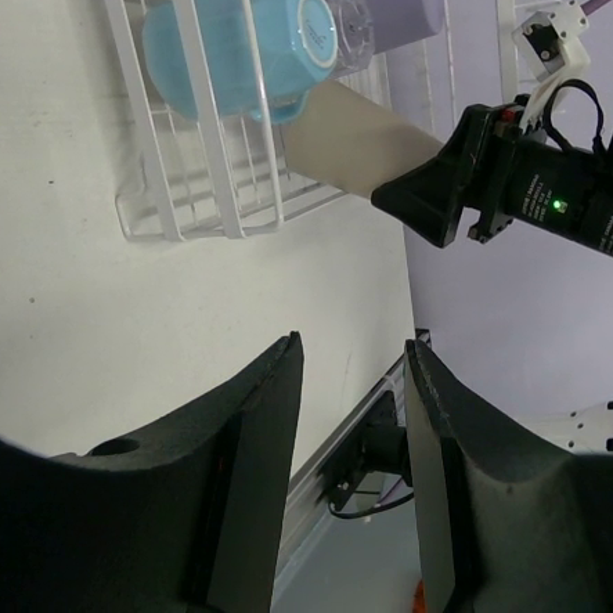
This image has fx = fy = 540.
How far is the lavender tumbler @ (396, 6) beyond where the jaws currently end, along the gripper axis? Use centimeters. About 40.3 cm
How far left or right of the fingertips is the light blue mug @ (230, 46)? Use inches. Left by 3.3 in
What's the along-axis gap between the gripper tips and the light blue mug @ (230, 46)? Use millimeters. About 241 mm
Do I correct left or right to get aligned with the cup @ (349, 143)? Left
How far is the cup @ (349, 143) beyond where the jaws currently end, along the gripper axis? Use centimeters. About 28.3 cm
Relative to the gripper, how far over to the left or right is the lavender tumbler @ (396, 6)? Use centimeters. Right by 2.1 cm
